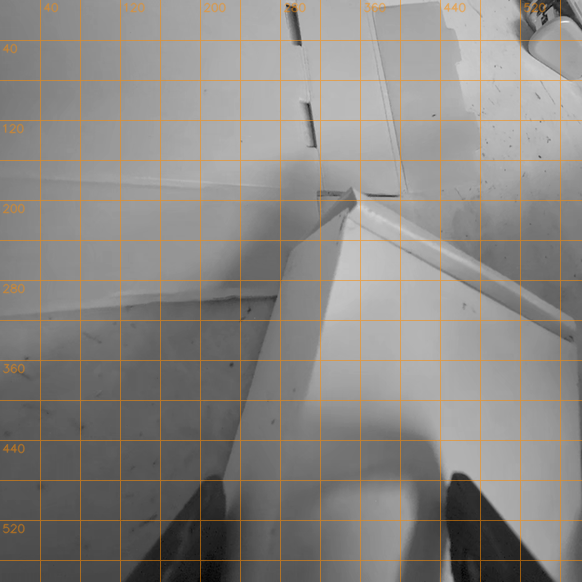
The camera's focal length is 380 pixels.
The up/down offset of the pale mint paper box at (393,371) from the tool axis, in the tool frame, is 1.9 cm up.
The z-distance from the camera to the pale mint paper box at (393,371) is 10.3 cm.
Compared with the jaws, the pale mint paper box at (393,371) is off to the right.
